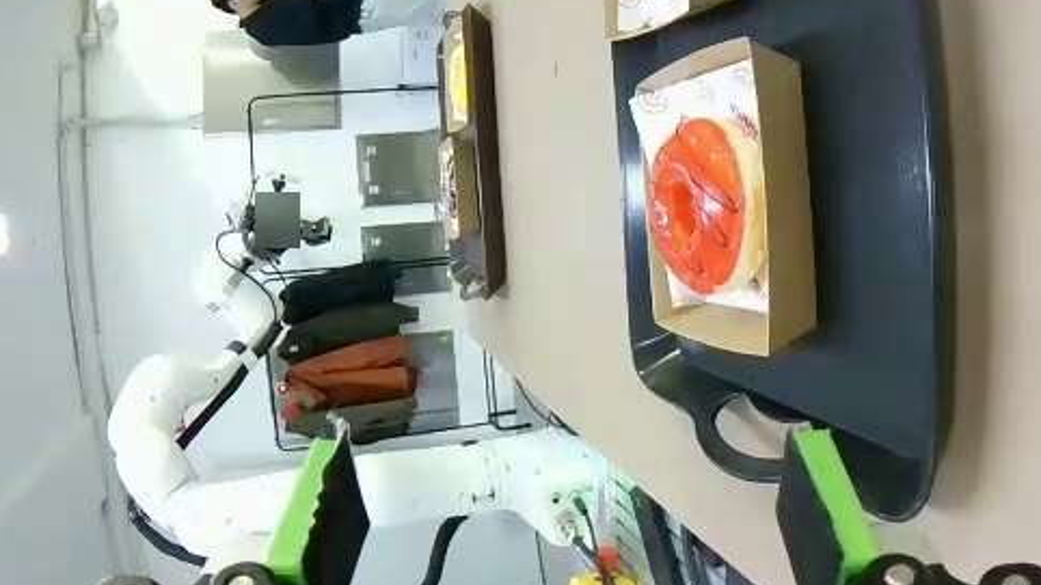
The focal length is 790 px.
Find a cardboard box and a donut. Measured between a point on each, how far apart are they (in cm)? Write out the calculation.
Cardboard box: at (715, 324), depth ≈ 40.4 cm
Donut: at (707, 199), depth ≈ 39.2 cm
Gap across the image ≈ 6.5 cm
Depth gap = 40.4 − 39.2 = 1.2 cm
Straight-line distance = √(gap across the image² + depth gap²) = √(6.5² + 1.2²) = 6.6 cm
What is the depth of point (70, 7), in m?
3.488
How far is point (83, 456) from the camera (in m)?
3.396
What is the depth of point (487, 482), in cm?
111.2
